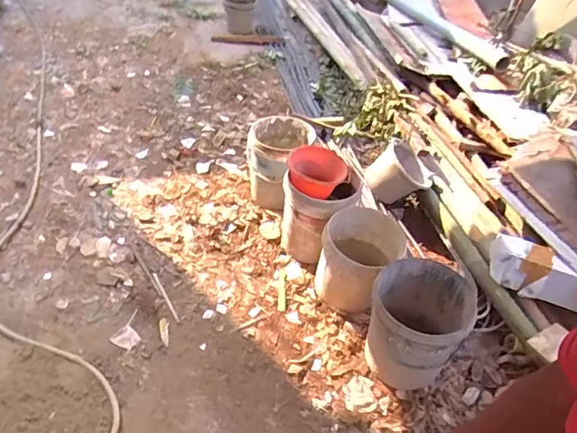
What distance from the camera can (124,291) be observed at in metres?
1.805

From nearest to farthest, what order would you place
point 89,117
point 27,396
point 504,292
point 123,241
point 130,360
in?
point 27,396 → point 130,360 → point 504,292 → point 123,241 → point 89,117

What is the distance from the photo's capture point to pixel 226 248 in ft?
6.605

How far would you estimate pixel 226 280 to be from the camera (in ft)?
6.137

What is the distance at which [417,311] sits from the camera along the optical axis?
1.594 meters

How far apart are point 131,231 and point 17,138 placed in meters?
0.963

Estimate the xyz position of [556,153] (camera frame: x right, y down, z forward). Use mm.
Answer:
(1250, -294, 2264)

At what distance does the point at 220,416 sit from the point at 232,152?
1.408 metres

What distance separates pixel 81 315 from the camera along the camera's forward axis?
5.550ft

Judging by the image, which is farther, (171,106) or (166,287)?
(171,106)

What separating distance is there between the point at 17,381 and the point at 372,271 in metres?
1.199

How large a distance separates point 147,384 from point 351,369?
0.706m

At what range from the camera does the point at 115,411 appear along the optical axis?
4.713 ft

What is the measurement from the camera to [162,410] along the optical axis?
1481mm

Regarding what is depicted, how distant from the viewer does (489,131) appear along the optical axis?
2621mm

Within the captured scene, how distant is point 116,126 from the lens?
2567mm

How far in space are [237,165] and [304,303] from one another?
900 millimetres

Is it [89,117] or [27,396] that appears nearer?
[27,396]

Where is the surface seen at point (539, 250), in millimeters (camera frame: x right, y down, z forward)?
(952, 128, 1835)

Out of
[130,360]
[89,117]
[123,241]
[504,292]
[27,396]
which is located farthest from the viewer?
[89,117]

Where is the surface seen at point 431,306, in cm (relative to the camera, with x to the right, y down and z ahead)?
(47.5, 29.8, 158.5)

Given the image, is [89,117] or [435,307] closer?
[435,307]

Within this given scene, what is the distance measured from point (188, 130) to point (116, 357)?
1419 mm
